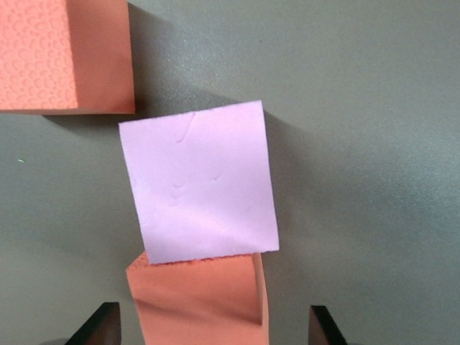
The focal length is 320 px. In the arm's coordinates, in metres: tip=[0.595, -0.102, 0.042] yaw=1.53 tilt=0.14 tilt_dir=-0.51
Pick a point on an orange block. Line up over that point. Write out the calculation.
Orange block: at (202, 308)
Where the gripper would land: (215, 321)
Gap right in the picture ≈ -0.004 m
Gap up in the picture ≈ 0.016 m
Picture right, in the arm's axes = (cos(yaw), sin(yaw)) = (cos(1.53), sin(1.53)) = (0.041, 0.999)
Picture up, in the arm's axes = (-sin(yaw), cos(yaw)) = (-0.999, 0.041)
Move = gap right · picture right + gap up · picture up = -0.004 · (0.041, 0.999) + 0.016 · (-0.999, 0.041) = (-0.016, -0.003) m
Target = tip + move = (0.595, -0.102) + (-0.016, -0.003) = (0.579, -0.105) m
Length of the move = √((-0.016)² + (-0.003)²) = 0.016 m
Already lined up (within 0.02 m)? 0.016 < 0.02, so yes
